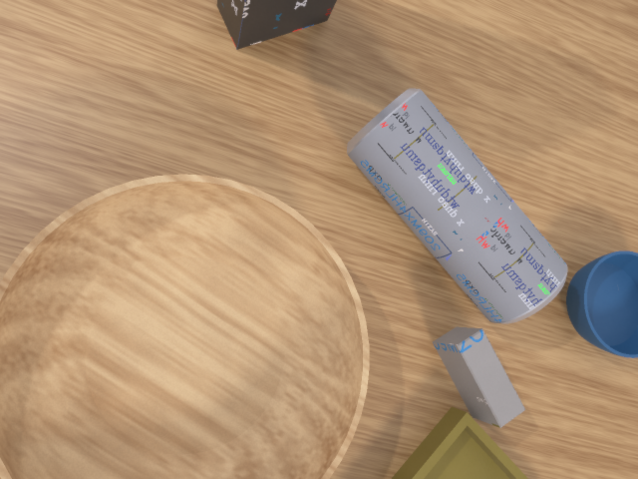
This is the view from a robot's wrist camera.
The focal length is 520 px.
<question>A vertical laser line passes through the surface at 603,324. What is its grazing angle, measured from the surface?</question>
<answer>90 degrees.</answer>
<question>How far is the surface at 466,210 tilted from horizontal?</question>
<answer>21 degrees.</answer>
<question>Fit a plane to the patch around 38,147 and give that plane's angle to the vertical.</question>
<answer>90 degrees.</answer>
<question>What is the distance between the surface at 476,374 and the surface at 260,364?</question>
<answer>11.5cm.</answer>
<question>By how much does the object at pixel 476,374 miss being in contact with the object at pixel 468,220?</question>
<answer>1.0cm.</answer>
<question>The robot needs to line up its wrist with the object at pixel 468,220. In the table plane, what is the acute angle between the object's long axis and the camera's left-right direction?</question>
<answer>48 degrees.</answer>
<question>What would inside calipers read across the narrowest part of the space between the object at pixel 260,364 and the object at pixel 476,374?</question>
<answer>5.5cm.</answer>
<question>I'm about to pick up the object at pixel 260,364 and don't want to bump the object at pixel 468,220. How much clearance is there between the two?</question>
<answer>4.8cm.</answer>
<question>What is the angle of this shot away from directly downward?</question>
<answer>16 degrees.</answer>
